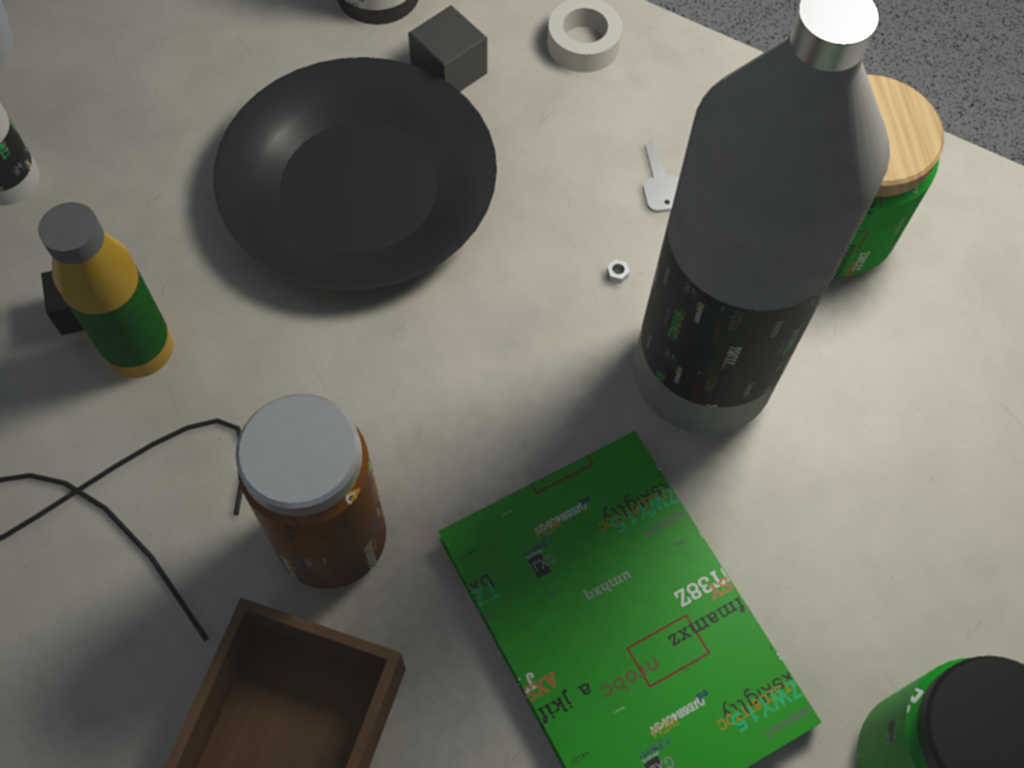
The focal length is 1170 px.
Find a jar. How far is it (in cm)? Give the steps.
Pixel: (312, 489)
Edge pixels: (257, 519), (370, 463)
Span in pixels = √((370 − 257)² + (519 − 463)²) = 126 px
Actual span ≈ 6.0 cm
Distance = focal length × actual span ÷ span in pixels = 1170 × 6.0 ÷ 126 = 55.7 cm
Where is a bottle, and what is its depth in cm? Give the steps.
Pixel: (761, 219)
Edge pixels: (676, 190), (854, 234)
Span in pixels = √((854 − 676)² + (234 − 190)²) = 183 px
Actual span ≈ 8.3 cm
Distance = focal length × actual span ÷ span in pixels = 1170 × 8.3 ÷ 183 = 53.1 cm
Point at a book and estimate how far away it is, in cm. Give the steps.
Pixel: (624, 621)
Edge pixels: (520, 688), (727, 576)
Span in pixels = √((727 − 520)² + (688 − 576)²) = 235 px
Actual span ≈ 13.2 cm
Distance = focal length × actual span ÷ span in pixels = 1170 × 13.2 ÷ 235 = 65.7 cm
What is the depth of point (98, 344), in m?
0.685
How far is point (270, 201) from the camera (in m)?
0.770
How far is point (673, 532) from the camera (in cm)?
66.9
